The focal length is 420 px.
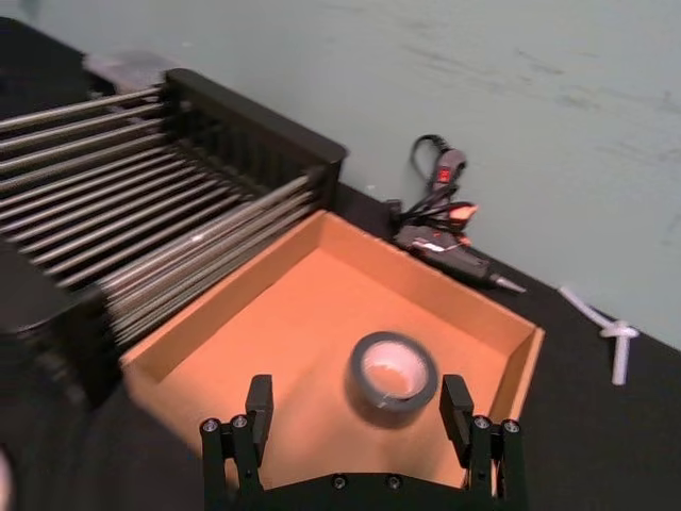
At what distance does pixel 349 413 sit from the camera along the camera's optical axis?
26.9cm

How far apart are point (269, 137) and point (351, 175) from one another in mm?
134

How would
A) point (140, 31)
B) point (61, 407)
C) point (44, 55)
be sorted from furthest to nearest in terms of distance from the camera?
point (44, 55) > point (140, 31) > point (61, 407)

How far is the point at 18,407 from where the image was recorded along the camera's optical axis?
0.776 ft

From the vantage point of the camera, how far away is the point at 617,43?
28.9 cm

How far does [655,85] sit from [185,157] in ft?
1.35

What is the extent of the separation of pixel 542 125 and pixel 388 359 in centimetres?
22.6

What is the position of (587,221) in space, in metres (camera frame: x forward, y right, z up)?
(0.357, 0.210, 0.034)

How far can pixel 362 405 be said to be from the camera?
26.1 cm

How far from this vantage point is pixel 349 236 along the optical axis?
36.0 centimetres

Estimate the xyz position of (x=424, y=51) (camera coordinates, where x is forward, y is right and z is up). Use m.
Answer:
(0.363, 0.070, 0.183)

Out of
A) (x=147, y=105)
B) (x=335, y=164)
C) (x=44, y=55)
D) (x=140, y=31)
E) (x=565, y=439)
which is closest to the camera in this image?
(x=565, y=439)

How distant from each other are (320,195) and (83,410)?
0.23m

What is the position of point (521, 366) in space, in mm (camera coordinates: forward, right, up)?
(284, 121, -71)

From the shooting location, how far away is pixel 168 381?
0.861 ft

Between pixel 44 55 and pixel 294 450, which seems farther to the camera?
pixel 44 55

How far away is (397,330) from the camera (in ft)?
1.08

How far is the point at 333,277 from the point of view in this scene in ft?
1.18

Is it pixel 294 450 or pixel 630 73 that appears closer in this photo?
pixel 294 450

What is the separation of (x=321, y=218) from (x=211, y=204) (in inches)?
4.44

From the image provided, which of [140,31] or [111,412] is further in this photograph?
[140,31]

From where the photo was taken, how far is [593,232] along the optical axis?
0.36 meters

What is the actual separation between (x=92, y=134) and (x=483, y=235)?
0.38 meters
